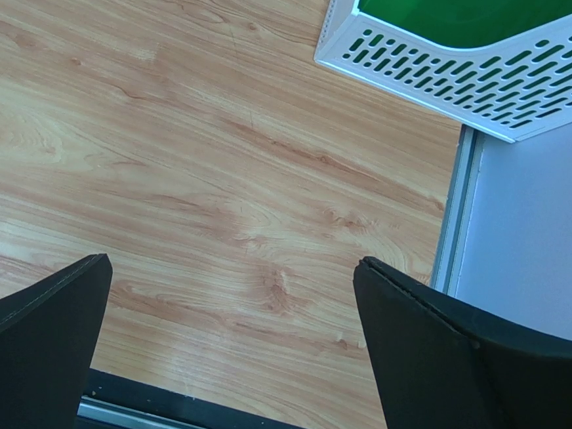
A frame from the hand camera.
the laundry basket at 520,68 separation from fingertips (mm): 371
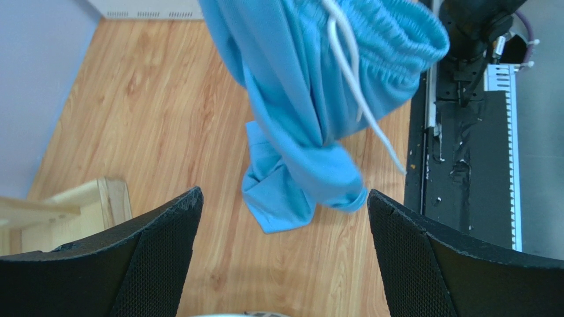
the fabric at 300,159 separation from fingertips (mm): 155
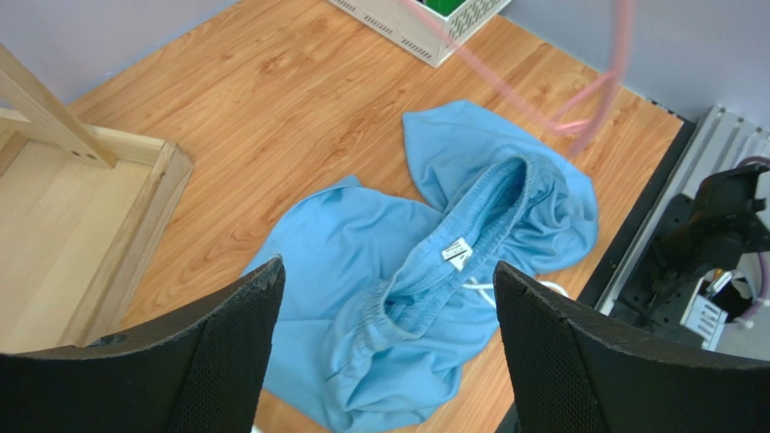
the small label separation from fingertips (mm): 298
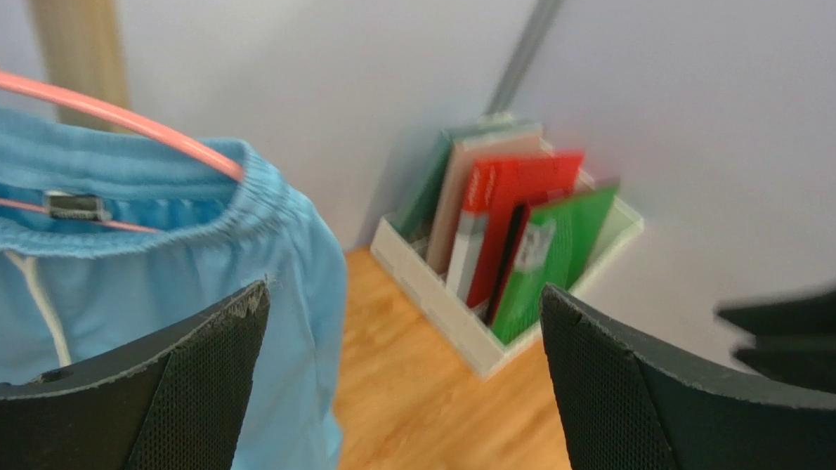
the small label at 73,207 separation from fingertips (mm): 258
